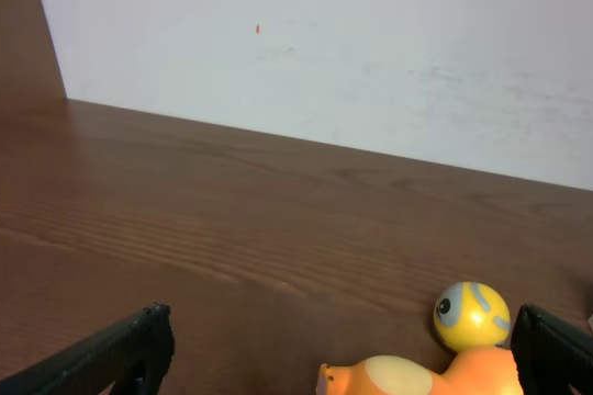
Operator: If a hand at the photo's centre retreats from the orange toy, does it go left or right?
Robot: left
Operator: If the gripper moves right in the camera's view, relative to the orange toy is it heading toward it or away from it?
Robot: toward it
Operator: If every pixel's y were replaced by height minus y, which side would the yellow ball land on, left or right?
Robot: right
